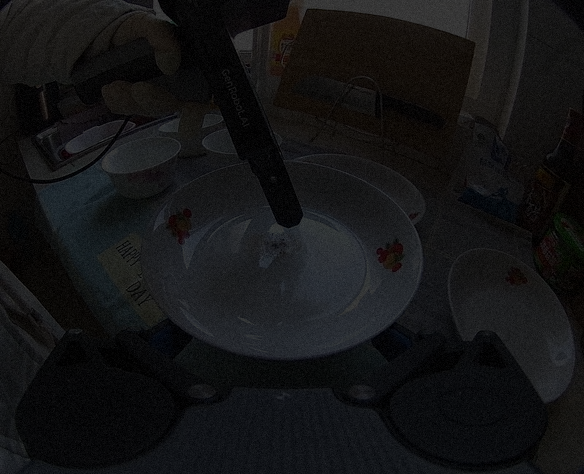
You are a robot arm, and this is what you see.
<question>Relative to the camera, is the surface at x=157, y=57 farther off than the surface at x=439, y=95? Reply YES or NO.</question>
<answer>NO</answer>
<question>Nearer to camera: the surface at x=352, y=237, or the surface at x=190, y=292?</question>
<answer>surface at x=190, y=292</answer>
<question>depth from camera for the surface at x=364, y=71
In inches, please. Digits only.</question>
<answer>15.9</answer>
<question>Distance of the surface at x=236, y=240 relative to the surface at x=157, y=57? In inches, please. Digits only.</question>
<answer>5.6</answer>
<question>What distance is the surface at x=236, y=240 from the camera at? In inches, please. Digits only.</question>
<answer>7.2</answer>
